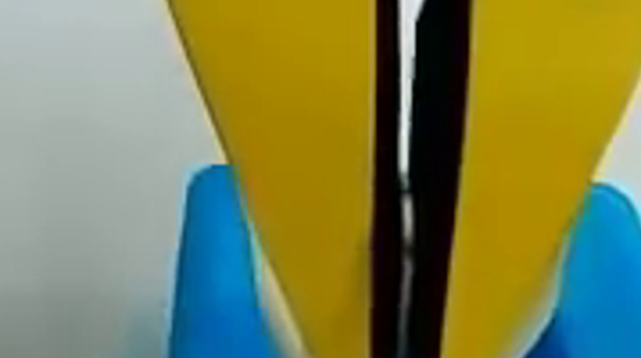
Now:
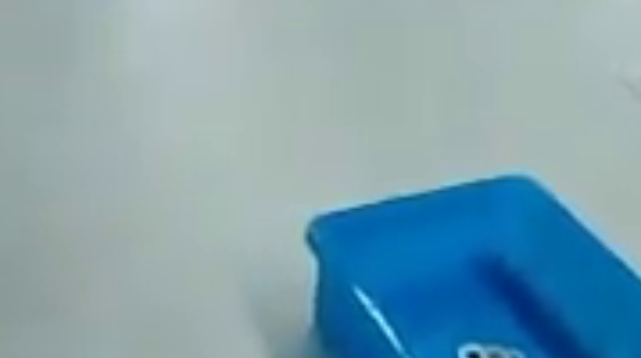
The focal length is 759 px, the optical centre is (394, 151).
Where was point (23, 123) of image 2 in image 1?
out of view
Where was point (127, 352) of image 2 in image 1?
out of view
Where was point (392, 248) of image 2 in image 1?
hidden
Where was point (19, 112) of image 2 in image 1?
out of view
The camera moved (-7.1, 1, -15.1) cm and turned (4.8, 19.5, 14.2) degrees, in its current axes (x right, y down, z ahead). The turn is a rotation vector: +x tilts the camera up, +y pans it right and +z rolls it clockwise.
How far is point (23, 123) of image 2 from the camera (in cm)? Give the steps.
In image 1: out of view, so can't triangulate
Estimated depth ≈ 44.1 cm
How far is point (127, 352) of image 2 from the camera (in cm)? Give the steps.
In image 1: out of view, so can't triangulate
Estimated depth ≈ 30.7 cm
